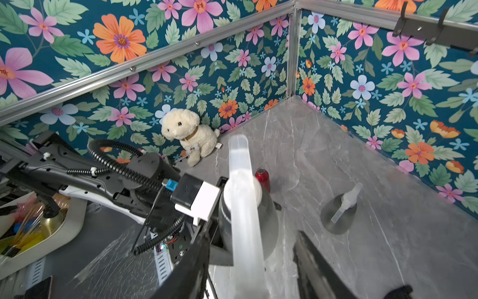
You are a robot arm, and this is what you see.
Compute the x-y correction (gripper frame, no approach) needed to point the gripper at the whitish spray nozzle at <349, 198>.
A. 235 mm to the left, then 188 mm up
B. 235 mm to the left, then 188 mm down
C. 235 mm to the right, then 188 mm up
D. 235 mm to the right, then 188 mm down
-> D
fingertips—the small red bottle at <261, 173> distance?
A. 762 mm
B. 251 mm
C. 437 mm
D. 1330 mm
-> C
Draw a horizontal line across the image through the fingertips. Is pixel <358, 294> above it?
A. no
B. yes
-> A
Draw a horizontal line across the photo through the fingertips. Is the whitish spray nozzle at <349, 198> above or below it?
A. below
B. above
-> B
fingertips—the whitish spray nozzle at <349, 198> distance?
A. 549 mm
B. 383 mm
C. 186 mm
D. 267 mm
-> B
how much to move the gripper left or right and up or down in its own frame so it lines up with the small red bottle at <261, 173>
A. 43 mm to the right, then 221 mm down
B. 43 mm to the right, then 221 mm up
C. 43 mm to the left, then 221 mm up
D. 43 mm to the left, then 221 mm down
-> A
